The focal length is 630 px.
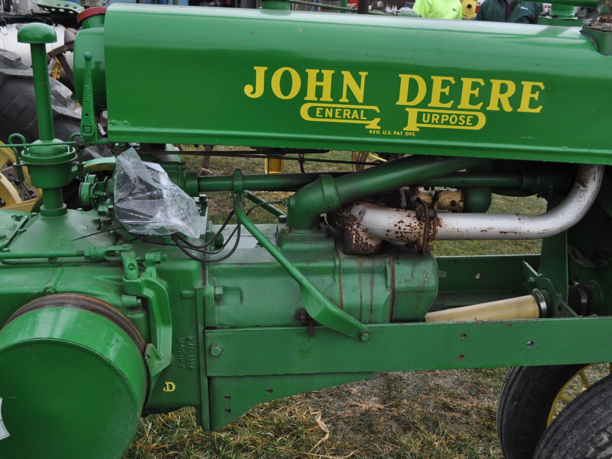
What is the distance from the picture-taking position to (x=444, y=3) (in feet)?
19.1

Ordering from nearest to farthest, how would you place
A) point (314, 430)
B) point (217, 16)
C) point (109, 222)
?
point (217, 16) → point (109, 222) → point (314, 430)

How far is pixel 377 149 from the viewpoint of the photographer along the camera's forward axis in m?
1.93

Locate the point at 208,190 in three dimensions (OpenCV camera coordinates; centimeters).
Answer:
(-34, -13, 221)

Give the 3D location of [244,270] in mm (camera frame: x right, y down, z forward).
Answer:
(-206, 136, 2110)

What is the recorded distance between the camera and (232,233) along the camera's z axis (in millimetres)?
2319

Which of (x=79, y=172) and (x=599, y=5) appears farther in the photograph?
(x=79, y=172)

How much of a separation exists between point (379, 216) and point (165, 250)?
716 mm

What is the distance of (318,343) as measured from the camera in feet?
6.81

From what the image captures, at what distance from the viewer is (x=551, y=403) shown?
2487 mm

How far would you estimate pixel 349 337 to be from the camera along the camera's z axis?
2063 mm

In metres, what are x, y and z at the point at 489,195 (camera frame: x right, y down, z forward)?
(0.65, -0.12, 2.24)

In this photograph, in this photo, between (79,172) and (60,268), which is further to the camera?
(79,172)

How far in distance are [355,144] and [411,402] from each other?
1.71 m

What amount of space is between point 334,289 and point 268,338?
0.91 ft

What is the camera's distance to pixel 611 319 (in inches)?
81.2

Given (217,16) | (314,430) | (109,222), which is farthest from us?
(314,430)

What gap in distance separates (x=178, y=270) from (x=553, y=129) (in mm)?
1234

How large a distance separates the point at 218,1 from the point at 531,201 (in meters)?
5.27

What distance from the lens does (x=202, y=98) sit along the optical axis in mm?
1852

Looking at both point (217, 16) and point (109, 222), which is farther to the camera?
point (109, 222)

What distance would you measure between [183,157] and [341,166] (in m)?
1.85

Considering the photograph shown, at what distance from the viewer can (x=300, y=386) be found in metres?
2.14
